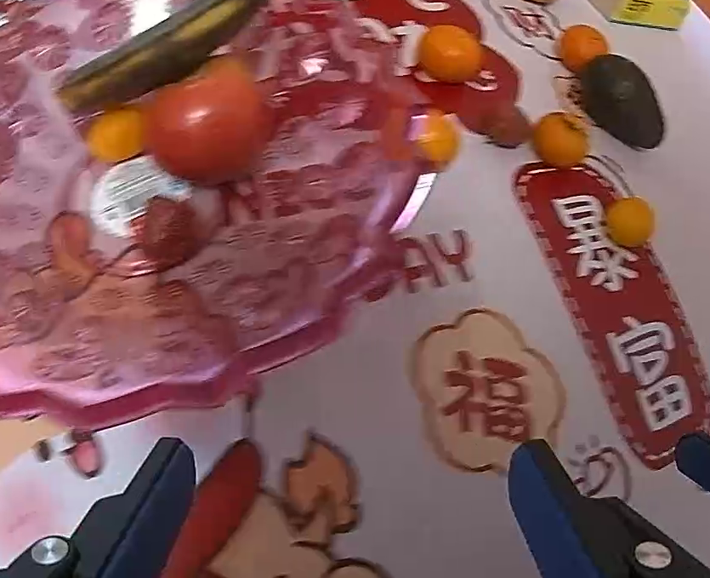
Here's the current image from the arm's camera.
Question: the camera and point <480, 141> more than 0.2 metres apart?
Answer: yep

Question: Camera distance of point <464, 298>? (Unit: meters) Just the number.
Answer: 0.275

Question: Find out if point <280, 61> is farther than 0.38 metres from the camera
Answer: nope

